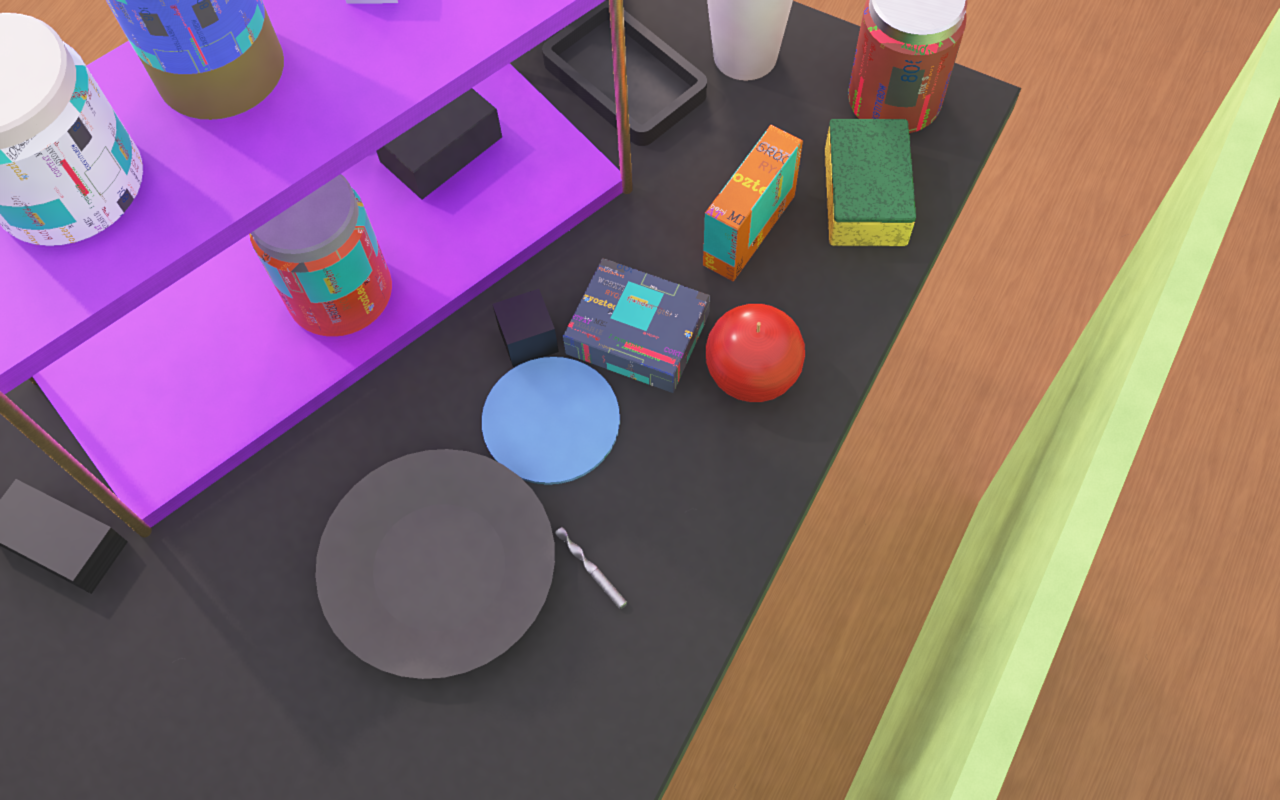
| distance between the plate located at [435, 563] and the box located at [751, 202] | 0.330 m. |
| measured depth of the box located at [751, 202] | 0.883 m. |
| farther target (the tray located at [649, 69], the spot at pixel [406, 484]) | The tray located at [649, 69]. |
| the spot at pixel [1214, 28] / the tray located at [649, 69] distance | 1.393 m. |
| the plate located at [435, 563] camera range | 0.845 m. |
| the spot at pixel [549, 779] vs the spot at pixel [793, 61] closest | The spot at pixel [549, 779]. |
